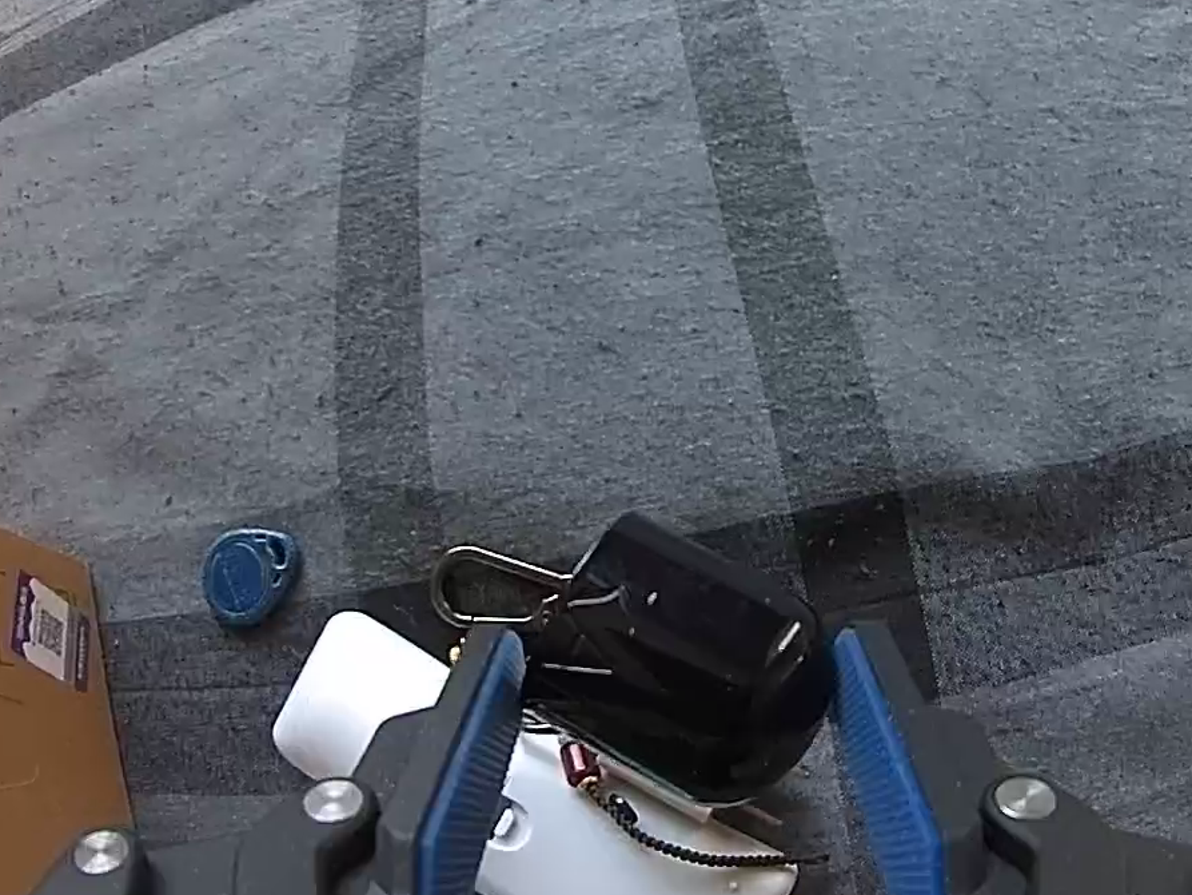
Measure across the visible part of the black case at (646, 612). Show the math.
Physical size ≈ 3.6 cm
Edge pixels: (573, 738), (690, 539)
Apparent size = √((690 − 573)² + (738 − 539)²) = 231 px
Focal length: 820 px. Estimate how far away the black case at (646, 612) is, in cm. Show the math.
Distance from the camera = focal length × physical size ÷ apparent size = 820 × 3.6 ÷ 231 = 12.8 cm
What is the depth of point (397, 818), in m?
0.07
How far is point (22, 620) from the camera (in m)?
0.17
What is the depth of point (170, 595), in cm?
20.9
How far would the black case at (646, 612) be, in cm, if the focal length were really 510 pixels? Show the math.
Distance from the camera = focal length × physical size ÷ apparent size = 510 × 3.6 ÷ 231 = 7.9 cm
